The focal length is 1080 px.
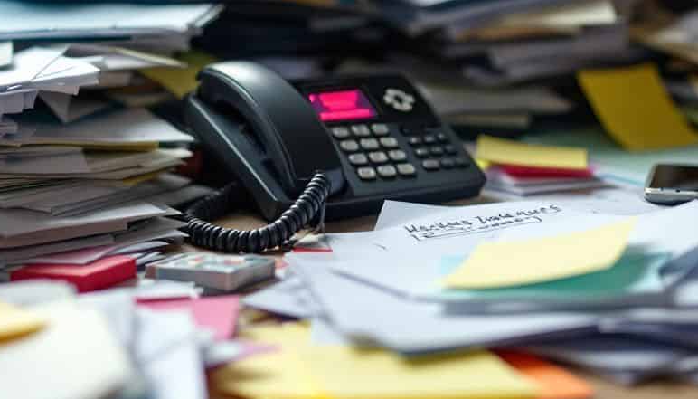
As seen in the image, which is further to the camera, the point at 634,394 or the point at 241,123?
the point at 241,123

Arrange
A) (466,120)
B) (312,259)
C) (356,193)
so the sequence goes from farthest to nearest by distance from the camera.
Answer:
1. (466,120)
2. (356,193)
3. (312,259)

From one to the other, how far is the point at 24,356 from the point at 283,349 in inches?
5.7

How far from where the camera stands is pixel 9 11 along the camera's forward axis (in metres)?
1.02

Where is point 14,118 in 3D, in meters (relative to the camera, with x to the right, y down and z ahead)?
(-0.25, -0.06, 0.81)

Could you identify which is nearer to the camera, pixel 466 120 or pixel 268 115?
pixel 268 115

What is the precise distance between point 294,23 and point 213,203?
1.29 ft

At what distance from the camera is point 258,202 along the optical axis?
841 mm

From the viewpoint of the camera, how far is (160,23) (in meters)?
0.94

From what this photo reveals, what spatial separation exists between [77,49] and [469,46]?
1.49ft

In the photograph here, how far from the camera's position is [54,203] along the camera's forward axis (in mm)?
768

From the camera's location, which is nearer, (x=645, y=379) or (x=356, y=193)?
(x=645, y=379)

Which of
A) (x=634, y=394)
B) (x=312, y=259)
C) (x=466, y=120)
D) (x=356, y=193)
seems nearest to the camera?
(x=634, y=394)

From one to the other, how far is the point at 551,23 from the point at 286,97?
1.24ft

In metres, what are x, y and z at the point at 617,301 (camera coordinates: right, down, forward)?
(0.15, 0.06, 0.60)

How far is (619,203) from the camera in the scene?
0.90 meters

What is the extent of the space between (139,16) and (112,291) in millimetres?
369

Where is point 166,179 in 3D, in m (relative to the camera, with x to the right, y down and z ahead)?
(-0.15, -0.02, 0.88)

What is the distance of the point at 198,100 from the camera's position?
919mm

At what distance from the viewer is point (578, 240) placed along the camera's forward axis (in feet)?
2.22

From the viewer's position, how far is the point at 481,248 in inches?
27.3

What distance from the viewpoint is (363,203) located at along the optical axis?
86cm

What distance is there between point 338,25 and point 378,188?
0.38m
